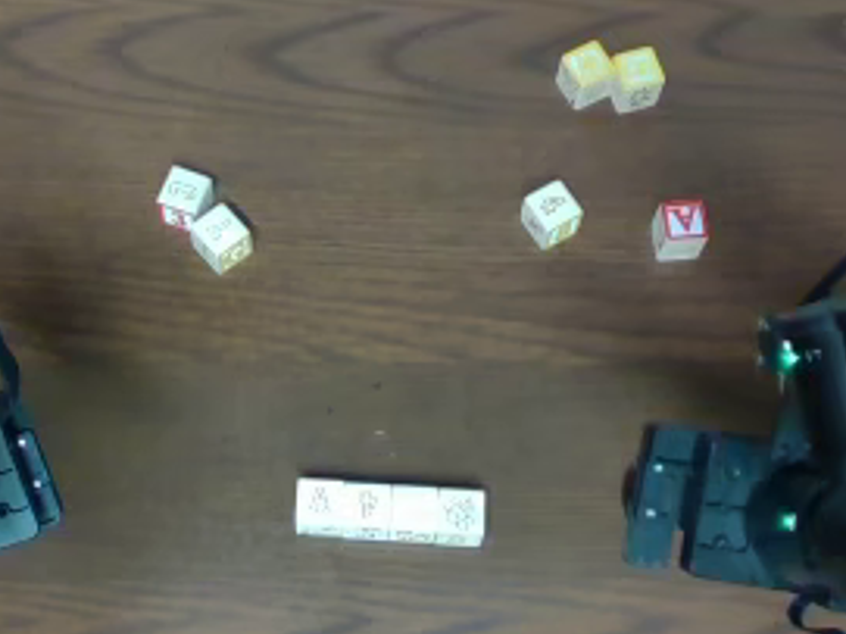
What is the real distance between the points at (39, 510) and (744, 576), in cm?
32.4
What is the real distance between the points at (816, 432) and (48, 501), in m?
0.342
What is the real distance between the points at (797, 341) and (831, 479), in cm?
7.6
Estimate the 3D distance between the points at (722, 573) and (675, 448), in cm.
6.0
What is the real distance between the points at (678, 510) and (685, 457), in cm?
2.4
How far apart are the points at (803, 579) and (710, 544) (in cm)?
4.6
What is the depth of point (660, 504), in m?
0.649
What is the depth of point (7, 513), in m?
0.648
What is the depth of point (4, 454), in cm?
64.3
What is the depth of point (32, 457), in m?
0.665
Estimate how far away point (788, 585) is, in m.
0.638
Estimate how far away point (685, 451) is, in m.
0.649
